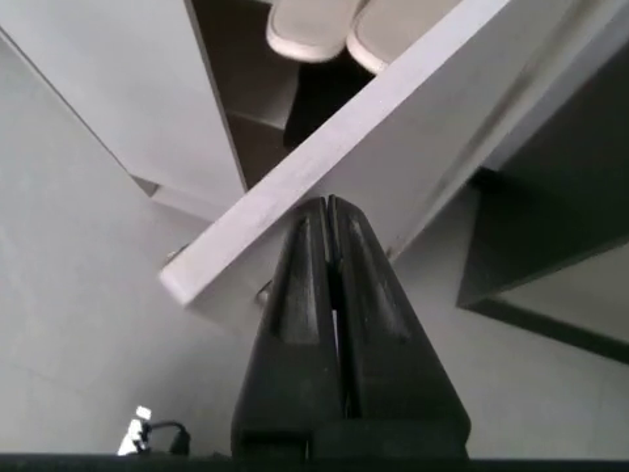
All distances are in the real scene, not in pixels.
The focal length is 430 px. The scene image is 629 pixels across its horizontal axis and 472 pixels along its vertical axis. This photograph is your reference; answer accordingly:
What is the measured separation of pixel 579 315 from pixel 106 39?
83.8 centimetres

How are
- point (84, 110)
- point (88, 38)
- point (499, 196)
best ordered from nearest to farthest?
1. point (88, 38)
2. point (84, 110)
3. point (499, 196)

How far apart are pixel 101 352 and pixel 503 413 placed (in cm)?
90.4

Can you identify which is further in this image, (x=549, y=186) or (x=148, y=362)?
(x=148, y=362)

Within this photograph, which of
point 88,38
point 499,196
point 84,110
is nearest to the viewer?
point 88,38

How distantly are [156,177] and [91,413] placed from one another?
543mm

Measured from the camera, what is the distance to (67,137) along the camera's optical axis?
1086 mm

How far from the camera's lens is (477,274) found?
2.953ft

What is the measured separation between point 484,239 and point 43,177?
3.476 feet

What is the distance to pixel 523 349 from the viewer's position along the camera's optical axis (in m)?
0.99

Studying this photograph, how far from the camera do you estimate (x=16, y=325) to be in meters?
0.97

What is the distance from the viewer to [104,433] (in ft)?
3.02

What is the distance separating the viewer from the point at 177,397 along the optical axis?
94.4cm

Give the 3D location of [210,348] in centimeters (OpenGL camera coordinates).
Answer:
(-23.7, -25.4, -97.3)

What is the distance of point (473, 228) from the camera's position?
1.03 meters

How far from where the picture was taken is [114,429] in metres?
0.92

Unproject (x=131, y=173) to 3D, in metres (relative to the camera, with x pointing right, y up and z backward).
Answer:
(-0.384, 0.131, -0.890)

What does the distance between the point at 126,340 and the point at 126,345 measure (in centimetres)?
1.2

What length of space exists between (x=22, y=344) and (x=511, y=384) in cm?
110.7

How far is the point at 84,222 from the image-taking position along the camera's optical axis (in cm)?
103.5

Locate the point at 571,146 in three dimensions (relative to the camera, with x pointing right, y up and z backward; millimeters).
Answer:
(384, 134, -660)

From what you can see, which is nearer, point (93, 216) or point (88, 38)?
point (88, 38)

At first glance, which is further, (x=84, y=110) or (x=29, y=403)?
(x=29, y=403)
